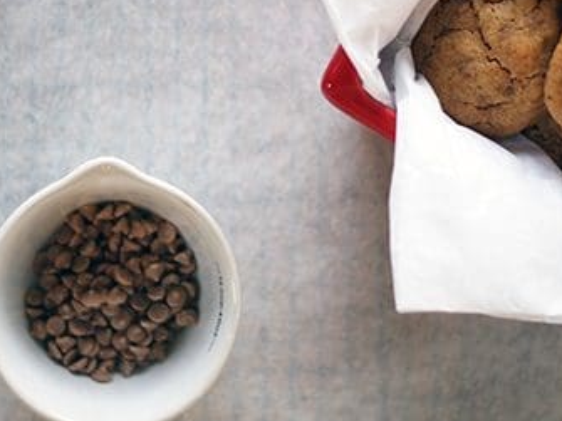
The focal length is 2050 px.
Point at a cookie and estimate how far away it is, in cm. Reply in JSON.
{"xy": [489, 47], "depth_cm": 72.6}
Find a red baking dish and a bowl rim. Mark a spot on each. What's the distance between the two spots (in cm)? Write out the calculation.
Red baking dish: pixel (381, 114), depth ≈ 73.3 cm
Bowl rim: pixel (222, 260), depth ≈ 75.1 cm
Offset in the image plane ≈ 7.8 cm
Depth offset = 75.1 − 73.3 = 1.8 cm
Total distance = √(offset in the image plane² + depth offset²) = √(7.8² + 1.8²) = 8.0 cm
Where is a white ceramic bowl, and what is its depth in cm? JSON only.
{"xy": [81, 389], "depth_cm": 76.9}
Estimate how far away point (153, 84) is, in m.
0.795
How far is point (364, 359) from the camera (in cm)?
80.1
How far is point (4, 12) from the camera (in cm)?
79.4
